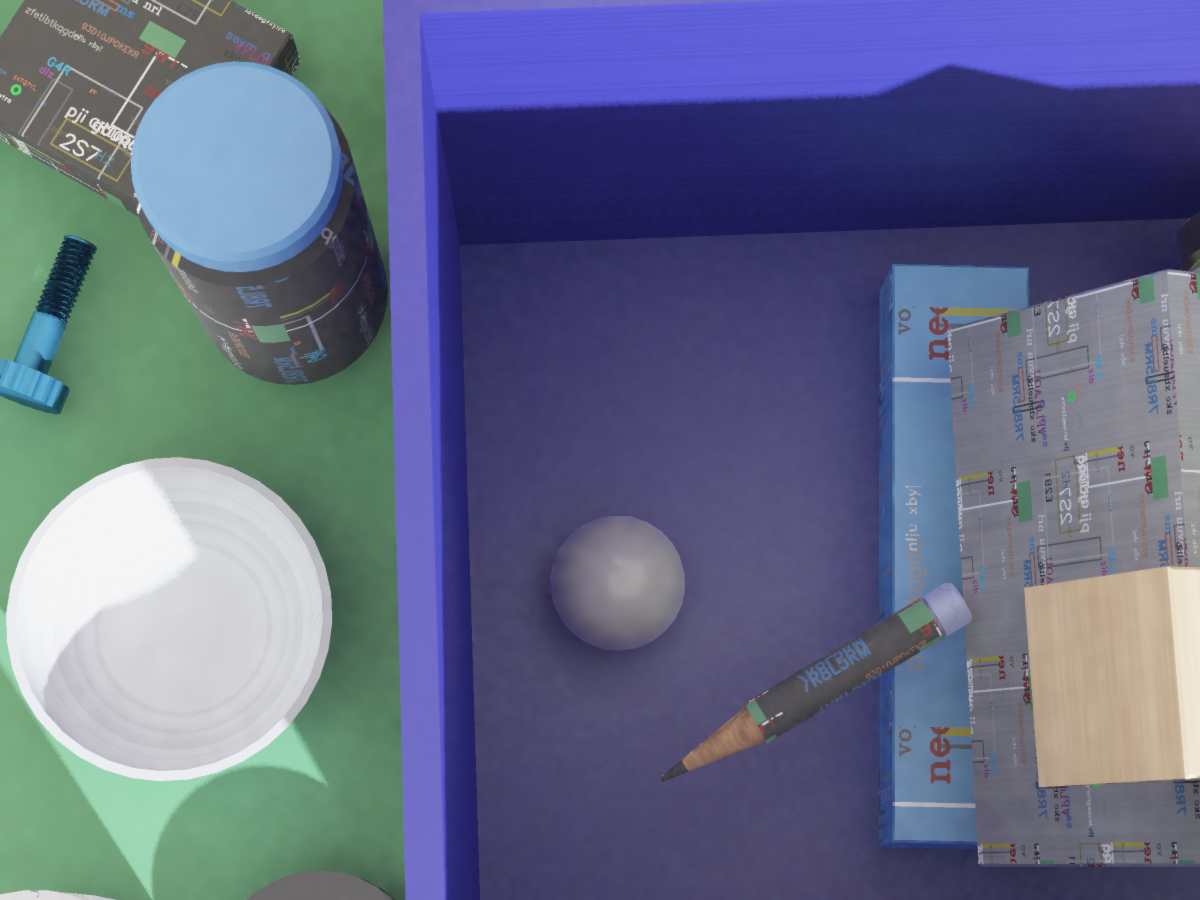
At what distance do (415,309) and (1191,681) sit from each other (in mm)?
211

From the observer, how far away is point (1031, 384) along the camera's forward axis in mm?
747

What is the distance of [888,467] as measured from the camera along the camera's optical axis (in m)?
0.816

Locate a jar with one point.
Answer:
(261, 220)

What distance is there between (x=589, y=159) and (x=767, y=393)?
0.393 ft

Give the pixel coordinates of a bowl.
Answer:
[169,619]

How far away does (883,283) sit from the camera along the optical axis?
0.843 m

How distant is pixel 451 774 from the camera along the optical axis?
0.660 metres

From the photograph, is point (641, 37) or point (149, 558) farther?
point (149, 558)

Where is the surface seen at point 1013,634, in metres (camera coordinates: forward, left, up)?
(0.750, -0.121, -0.054)

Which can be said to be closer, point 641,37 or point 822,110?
point 641,37

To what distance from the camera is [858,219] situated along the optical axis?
84.7cm

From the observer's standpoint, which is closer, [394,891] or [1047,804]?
[1047,804]

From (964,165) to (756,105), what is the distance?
0.311 feet

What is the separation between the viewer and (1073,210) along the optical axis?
0.847 m

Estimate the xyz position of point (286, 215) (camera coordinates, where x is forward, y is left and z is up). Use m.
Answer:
(0.704, 0.086, 0.064)

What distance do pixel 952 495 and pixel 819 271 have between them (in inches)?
3.88

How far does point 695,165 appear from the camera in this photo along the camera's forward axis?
0.781m

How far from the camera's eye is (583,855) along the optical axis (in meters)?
0.820
